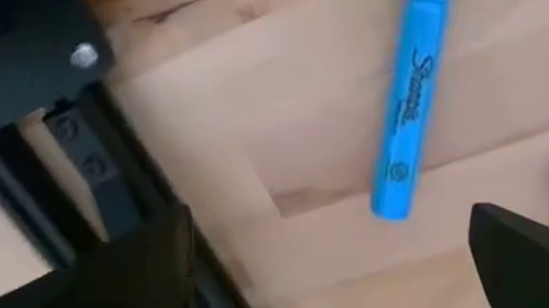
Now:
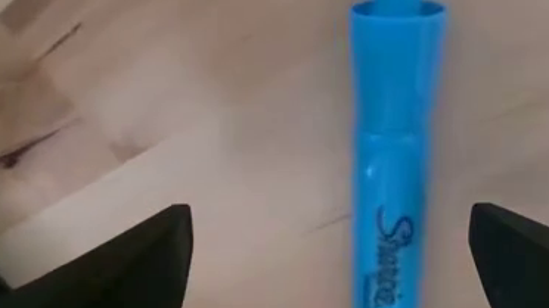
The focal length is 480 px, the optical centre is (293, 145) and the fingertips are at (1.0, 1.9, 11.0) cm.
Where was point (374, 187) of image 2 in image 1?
[412, 37]
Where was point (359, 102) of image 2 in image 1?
out of view
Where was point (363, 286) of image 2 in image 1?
[396, 108]
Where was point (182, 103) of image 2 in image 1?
out of view
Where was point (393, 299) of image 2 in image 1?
[415, 116]
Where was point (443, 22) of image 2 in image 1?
out of view
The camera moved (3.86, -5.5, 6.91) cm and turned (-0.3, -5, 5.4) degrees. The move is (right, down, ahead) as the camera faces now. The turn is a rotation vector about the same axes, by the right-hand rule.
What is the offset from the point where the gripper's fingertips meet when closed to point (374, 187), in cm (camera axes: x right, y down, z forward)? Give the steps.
Match in image 1: (412, 37)
Lens distortion: small
Corrected for the turn = (412, 37) rotated by (0.3, 5, -5.4) degrees = (446, 19)
Disparity in y = 19 − 187 = -168 px
Pixels from centre = 19 − 145 = -126 px
Depth = (focal length × move down − pixels from centre × move ahead) / disparity = (480 × (-5.5) − (-126) × 6.91) / (-168) = (-2640 − (-870.66)) / (-168) = -1769.34 / (-168) = 10.5 cm
Right of the camera = (x − centre x) × depth / focal length = (374 − 293) × 10.5 / 480 = 1.8 cm
Down from the camera = (y − centre y) × depth / focal length = (187 − 145) × 10.5 / 480 = 0.9 cm
Offset = (right, down, depth) − fingertips = (1.8, 0.9, 10.5) − (1.0, 1.9, 11.0) = (0.8, -1.0, -0.5) cm
Is that point where the fingertips would close? maybe
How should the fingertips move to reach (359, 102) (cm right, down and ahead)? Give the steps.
Match in image 1: out of view, so can't triangulate
Depth by eye ≈ 10.1 cm
Right of the camera = (x − centre x) × depth / focal length = (359 − 293) × 10.1 / 480 = 1.4 cm
Down from the camera = (y − centre y) × depth / focal length = (102 − 145) × 10.1 / 480 = -0.9 cm
Offset = (right, down, depth) − fingertips = (1.4, -0.9, 10.1) − (1.0, 1.9, 11.0) = (0.4, -2.8, -0.9) cm
Is that point where the fingertips would close? no
